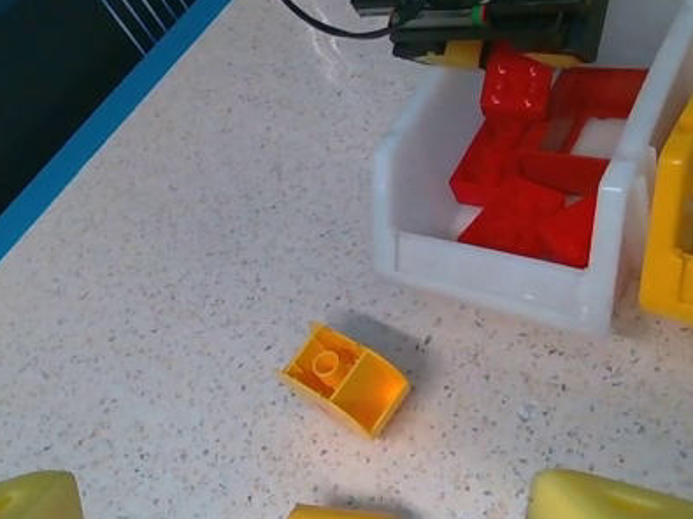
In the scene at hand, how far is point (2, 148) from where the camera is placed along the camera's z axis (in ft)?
2.050

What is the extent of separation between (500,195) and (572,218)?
45mm

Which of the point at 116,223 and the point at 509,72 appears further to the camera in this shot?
the point at 116,223

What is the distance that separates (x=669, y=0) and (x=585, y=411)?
20.1 cm

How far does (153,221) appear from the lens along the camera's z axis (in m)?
0.514

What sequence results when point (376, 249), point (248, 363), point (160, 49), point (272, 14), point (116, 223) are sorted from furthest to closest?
point (160, 49), point (272, 14), point (116, 223), point (248, 363), point (376, 249)

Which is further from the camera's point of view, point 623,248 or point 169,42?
point 169,42

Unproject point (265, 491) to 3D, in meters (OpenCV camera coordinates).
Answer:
(-0.041, 0.116, 0.342)

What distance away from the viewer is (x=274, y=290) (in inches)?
16.62

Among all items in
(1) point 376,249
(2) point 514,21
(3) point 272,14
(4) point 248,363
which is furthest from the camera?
(3) point 272,14

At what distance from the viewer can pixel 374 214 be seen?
1.150ft

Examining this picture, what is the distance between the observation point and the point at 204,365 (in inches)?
16.05

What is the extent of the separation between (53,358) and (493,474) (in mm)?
313

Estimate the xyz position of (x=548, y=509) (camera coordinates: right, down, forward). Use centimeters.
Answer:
(2.5, 3.2, 8.9)

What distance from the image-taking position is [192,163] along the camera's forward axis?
54.0cm

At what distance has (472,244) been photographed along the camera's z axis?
1.148 ft

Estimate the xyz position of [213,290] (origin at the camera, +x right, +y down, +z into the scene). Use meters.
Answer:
(-0.087, 0.020, 0.443)

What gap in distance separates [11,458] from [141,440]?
0.102 m

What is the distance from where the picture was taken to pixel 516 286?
1.022ft

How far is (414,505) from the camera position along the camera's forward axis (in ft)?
1.019

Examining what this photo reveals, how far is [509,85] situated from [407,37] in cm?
9.4

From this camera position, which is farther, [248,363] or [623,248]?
[248,363]

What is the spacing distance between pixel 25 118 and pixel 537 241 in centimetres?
51.3
